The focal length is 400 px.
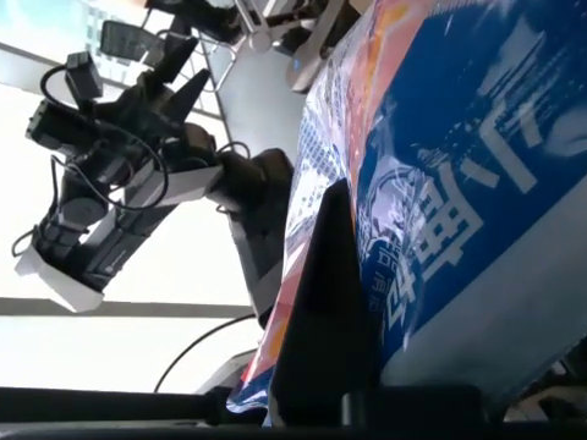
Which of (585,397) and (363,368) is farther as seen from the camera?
(585,397)

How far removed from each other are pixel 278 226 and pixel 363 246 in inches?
19.79

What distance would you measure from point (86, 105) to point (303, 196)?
47.1 cm

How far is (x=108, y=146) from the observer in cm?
51.3

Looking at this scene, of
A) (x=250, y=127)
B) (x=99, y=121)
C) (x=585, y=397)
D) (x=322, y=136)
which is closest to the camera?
(x=322, y=136)

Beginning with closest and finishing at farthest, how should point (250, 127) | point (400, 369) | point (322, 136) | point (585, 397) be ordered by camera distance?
point (400, 369) → point (322, 136) → point (585, 397) → point (250, 127)

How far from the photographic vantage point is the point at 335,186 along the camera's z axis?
97 millimetres

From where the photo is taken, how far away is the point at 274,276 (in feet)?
1.773

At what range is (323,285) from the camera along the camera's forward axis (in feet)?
0.262

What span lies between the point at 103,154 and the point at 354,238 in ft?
1.637

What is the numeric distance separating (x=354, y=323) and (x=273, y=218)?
0.523 m

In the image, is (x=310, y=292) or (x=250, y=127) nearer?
(x=310, y=292)

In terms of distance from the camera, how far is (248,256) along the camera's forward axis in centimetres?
59.0

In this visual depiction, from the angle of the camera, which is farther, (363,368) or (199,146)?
(199,146)

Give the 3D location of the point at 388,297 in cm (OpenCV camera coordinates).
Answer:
(1.7, 1.4, 7.2)

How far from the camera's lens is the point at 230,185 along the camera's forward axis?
59.6 centimetres

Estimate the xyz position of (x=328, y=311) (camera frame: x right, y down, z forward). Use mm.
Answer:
(7, 17, 76)

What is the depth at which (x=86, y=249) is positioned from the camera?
1.907 feet

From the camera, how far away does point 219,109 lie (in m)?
3.583

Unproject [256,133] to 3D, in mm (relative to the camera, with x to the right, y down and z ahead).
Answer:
(-258, -628, 2929)

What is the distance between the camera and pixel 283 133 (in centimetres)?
261.4
